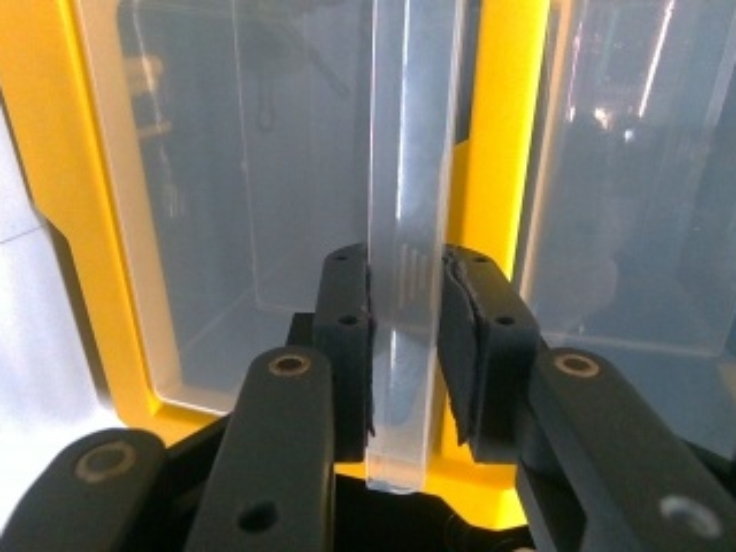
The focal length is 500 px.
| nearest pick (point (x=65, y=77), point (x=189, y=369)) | point (x=65, y=77) |
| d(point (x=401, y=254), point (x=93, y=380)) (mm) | 118 |
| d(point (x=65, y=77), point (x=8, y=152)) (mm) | 28 |
